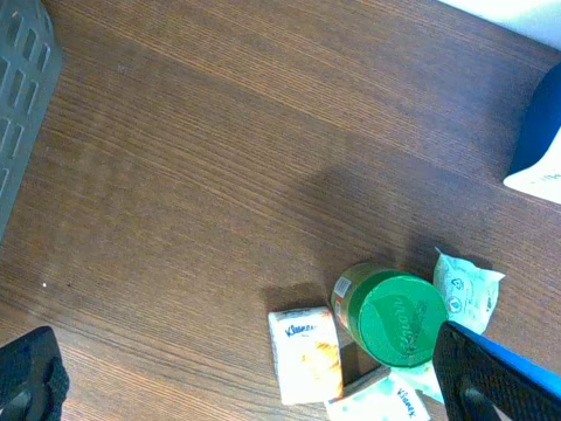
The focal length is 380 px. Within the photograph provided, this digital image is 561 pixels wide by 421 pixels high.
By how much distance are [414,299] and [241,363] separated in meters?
0.166

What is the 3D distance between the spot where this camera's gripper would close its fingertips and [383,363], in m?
0.212

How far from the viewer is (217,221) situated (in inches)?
13.68

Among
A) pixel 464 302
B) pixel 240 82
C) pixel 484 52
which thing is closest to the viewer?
pixel 464 302

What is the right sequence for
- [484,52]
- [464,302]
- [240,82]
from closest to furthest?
[464,302] → [240,82] → [484,52]

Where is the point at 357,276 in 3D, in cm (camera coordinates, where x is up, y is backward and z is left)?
(-5.4, -31.7, -6.2)

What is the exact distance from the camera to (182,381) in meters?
0.339

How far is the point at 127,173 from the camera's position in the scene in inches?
13.39

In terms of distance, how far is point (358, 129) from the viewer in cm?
36.4

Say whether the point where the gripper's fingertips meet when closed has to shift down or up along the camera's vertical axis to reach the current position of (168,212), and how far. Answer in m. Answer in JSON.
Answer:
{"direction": "up", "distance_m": 0.032}

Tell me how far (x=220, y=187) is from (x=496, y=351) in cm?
29.0

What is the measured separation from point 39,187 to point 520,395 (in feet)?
1.231

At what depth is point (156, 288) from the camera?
1.113 feet

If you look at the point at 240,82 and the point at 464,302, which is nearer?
the point at 464,302

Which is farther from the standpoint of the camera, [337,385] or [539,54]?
[539,54]

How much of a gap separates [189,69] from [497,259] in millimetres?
341

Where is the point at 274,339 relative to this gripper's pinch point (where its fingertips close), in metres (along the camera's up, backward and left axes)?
(-0.079, -0.237, -0.002)

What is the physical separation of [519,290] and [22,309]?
463mm

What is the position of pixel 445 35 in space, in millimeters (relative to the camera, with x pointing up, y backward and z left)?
(168, -376, -158)

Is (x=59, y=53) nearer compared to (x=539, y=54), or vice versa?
(x=59, y=53)

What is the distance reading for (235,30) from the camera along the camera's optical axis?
355 mm

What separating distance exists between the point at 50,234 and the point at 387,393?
13.00 inches

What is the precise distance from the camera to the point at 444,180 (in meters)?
0.371

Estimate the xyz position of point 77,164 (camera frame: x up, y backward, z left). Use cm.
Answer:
(4.3, -33.6, 18.7)

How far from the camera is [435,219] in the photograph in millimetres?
369

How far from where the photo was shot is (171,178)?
13.55 inches

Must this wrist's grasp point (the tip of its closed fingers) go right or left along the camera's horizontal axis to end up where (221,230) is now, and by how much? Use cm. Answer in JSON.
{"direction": "left", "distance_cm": 4.6}
